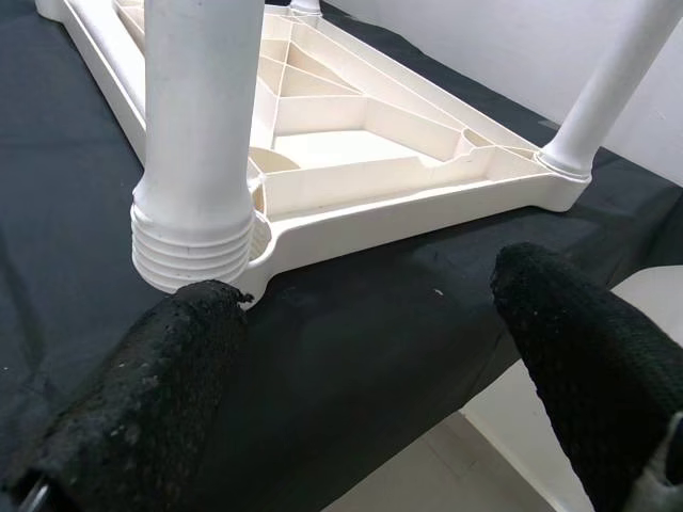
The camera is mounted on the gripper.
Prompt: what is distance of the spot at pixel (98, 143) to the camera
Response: Roughly 31.9 cm from the viewpoint.

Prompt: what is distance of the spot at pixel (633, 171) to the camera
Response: Roughly 57.2 cm from the viewpoint.

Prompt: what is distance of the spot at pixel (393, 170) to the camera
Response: Roughly 32.0 cm from the viewpoint.

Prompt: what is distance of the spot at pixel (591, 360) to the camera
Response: Roughly 6.9 cm from the viewpoint.

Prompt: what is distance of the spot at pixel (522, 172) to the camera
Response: Roughly 39.9 cm from the viewpoint.

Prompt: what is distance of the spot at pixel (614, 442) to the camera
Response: Roughly 6.5 cm from the viewpoint.

